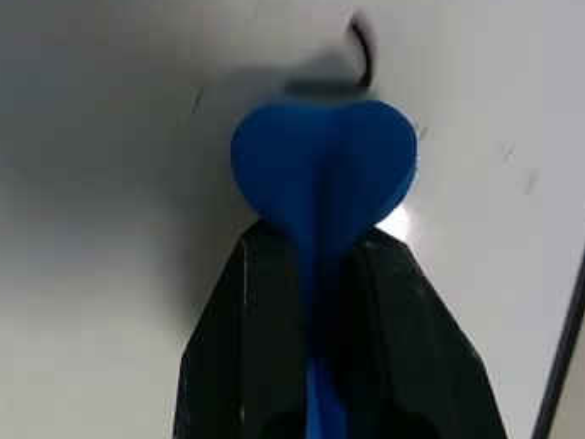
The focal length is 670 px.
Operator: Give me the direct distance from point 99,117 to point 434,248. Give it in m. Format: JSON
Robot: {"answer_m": 0.08}
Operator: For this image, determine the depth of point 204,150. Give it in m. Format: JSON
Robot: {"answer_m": 0.13}
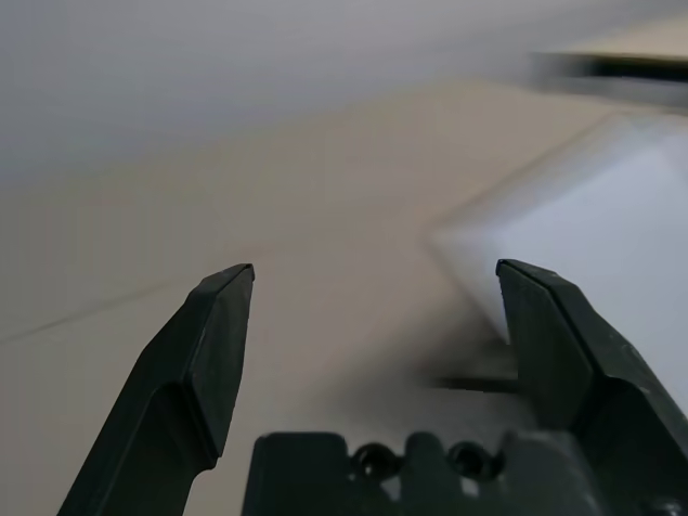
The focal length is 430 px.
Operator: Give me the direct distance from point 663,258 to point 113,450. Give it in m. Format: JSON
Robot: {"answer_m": 0.38}
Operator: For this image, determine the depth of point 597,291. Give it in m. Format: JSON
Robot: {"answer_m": 0.28}
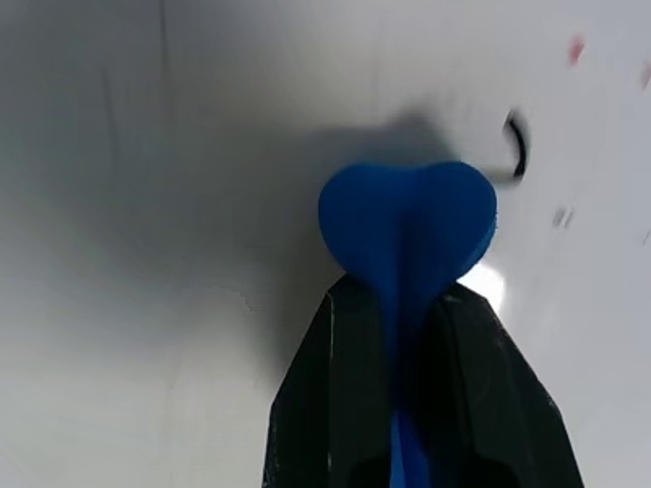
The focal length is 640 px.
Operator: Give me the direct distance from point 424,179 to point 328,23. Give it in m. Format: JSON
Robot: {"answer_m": 0.04}
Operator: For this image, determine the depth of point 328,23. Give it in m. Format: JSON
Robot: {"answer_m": 0.12}
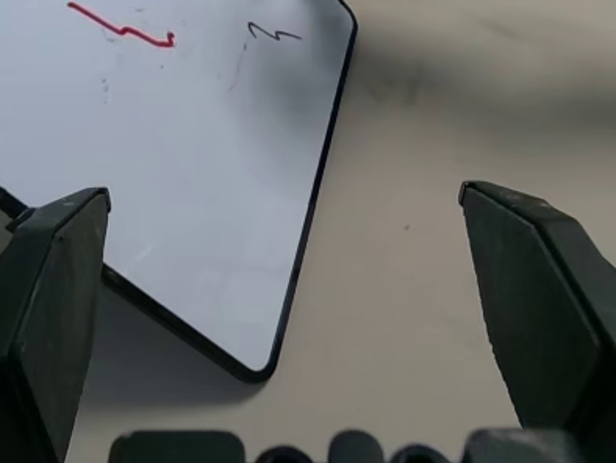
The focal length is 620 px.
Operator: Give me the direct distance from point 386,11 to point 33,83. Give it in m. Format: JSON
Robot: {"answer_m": 0.31}
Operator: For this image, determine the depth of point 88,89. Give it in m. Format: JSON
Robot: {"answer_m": 0.24}
